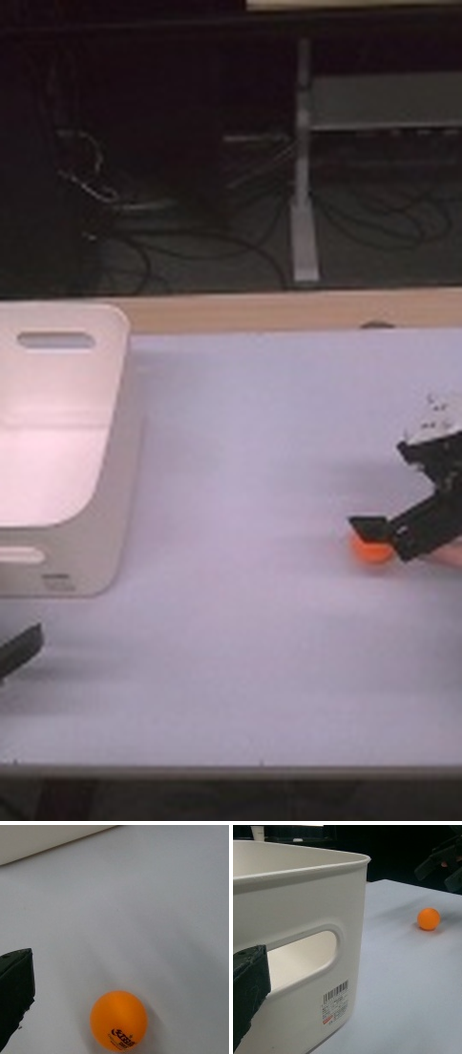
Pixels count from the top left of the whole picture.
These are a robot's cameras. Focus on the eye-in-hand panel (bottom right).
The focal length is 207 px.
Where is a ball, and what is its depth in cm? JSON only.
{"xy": [428, 919], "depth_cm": 37.2}
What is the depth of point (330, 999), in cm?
17.0
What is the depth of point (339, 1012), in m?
0.19
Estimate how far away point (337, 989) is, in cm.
17.2
